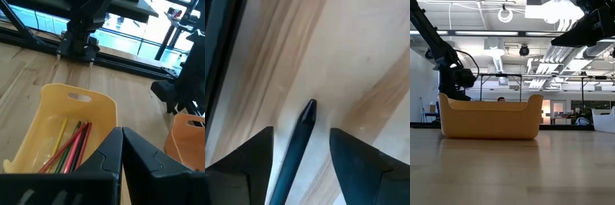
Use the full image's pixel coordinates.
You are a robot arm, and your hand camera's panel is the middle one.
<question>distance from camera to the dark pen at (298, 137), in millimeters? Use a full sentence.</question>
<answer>Looking through the camera, the dark pen at (298, 137) is about 110 mm away.</answer>
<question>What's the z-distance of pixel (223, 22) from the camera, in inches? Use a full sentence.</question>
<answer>Seen from the camera, pixel (223, 22) lies at a depth of 3.2 in.</answer>
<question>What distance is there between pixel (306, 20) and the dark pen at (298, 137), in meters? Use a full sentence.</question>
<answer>The real-world distance between pixel (306, 20) and the dark pen at (298, 137) is approximately 0.064 m.</answer>
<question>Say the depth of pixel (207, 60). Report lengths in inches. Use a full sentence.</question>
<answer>The depth of pixel (207, 60) is 3.3 in.</answer>
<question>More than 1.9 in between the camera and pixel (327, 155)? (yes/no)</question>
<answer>yes</answer>
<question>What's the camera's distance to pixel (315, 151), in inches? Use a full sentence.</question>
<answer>Relative to the camera, pixel (315, 151) sits at a depth of 4.5 in.</answer>
